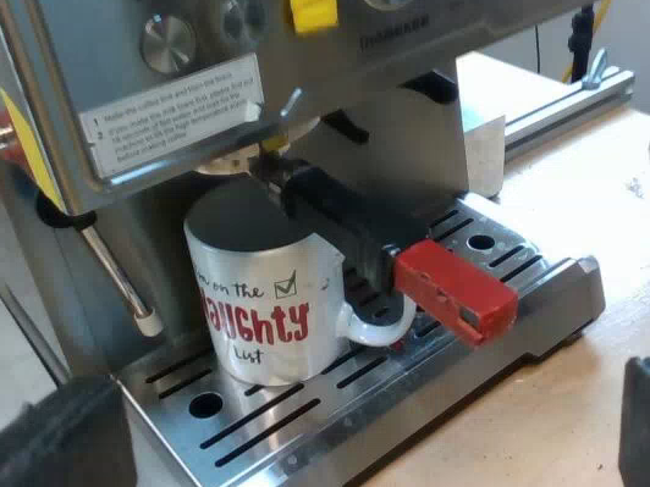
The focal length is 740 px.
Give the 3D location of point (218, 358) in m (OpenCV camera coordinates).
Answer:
(-0.062, 0.067, 0.434)

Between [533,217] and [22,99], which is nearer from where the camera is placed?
[22,99]

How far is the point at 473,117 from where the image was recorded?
603 mm

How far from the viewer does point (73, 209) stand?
0.266 metres

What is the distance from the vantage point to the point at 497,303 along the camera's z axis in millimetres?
254

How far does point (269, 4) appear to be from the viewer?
0.279m

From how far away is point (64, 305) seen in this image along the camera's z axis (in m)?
0.407

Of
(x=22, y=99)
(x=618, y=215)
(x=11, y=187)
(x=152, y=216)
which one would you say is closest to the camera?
(x=22, y=99)

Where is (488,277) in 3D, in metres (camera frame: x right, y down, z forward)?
(0.059, 0.012, 0.265)

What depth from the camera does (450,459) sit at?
434 millimetres

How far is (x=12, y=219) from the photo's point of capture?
0.380 m

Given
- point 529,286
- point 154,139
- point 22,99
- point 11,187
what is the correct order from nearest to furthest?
point 22,99 < point 154,139 < point 11,187 < point 529,286

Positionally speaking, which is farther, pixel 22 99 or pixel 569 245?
pixel 569 245

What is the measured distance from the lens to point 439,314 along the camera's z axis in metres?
0.267

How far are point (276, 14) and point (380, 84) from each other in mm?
69

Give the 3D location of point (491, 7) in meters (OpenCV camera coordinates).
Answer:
(0.081, -0.114, 0.359)

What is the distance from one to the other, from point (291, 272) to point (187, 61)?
13.9 centimetres

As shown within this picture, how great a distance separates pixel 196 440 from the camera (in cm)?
39.6

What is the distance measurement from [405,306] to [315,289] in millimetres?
70

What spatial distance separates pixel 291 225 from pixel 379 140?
13.1 centimetres

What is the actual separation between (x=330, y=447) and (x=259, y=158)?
15.8 cm

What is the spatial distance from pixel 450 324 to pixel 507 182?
0.434 meters

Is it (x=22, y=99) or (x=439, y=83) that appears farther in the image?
(x=439, y=83)
